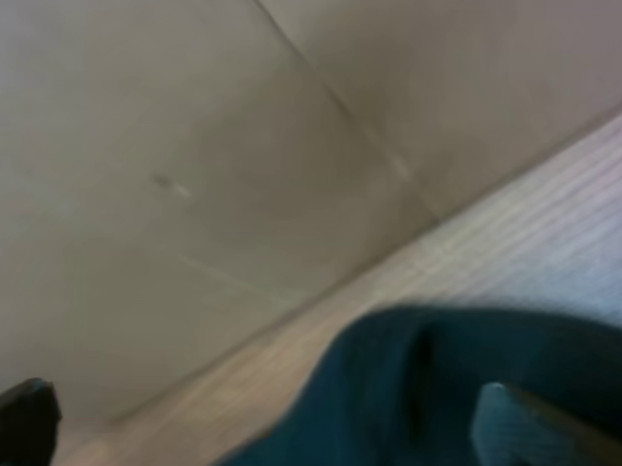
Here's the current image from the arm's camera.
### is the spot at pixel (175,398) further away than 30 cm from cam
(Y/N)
Y.

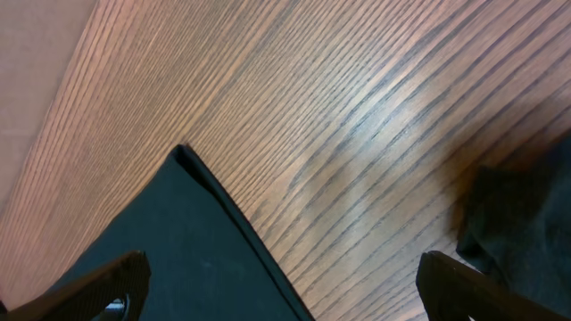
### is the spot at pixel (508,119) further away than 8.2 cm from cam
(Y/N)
Y.

